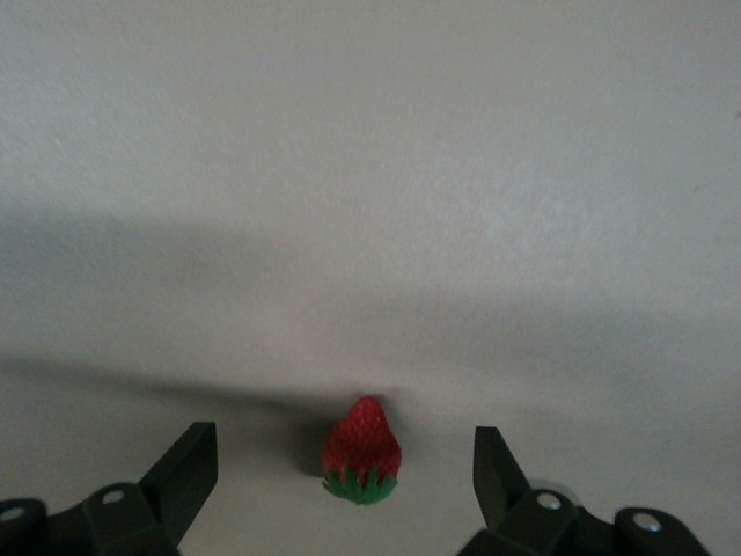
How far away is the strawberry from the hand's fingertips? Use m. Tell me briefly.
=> approx 0.008 meters
